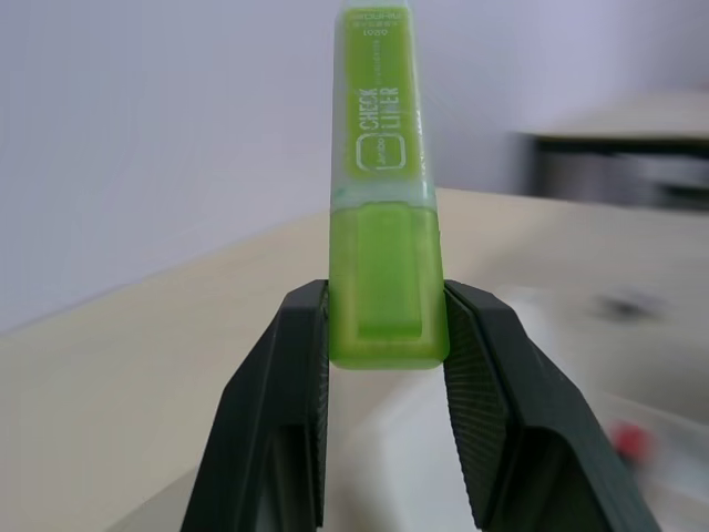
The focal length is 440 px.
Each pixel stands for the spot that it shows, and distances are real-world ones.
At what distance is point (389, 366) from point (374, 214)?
0.110ft

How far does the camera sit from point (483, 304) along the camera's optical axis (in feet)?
0.264

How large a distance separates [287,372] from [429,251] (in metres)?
0.044

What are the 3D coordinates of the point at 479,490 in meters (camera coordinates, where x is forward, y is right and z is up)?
(0.070, 0.020, -0.036)

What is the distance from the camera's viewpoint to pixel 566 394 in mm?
62

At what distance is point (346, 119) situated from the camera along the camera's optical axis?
112mm

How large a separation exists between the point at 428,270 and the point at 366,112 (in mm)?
47

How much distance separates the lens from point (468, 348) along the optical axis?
75 mm

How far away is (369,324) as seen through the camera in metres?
0.088

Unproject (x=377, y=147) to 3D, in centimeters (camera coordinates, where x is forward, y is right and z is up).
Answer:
(10.7, 0.6, 2.9)

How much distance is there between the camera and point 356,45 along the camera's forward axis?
0.400 feet

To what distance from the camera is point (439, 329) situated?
0.087 m

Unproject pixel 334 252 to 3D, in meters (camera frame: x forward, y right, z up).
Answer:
(0.098, -0.004, 0.003)

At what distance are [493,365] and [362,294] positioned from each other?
3.3 centimetres

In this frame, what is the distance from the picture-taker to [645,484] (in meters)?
0.242

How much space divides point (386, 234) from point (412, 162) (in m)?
0.022

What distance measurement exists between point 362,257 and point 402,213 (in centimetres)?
1.4

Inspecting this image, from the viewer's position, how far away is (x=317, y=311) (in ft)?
0.258

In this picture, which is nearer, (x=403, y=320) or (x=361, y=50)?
(x=403, y=320)

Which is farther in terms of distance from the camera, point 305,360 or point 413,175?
point 413,175
